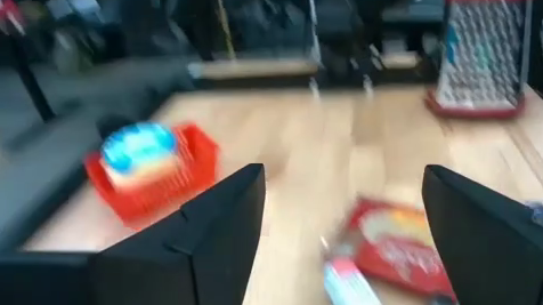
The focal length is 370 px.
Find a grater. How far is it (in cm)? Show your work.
Position in the image: (484, 33)
Edges: (445, 21), (531, 32)
Apparent size = √((531 - 445)² + (32 - 21)²) = 87 px
Physical size ≈ 12.7 cm
Distance = focal length · physical size / apparent size = 370 · 12.7 / 87 = 54.0 cm
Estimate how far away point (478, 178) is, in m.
0.470
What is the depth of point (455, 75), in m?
0.577
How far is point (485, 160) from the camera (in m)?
0.502
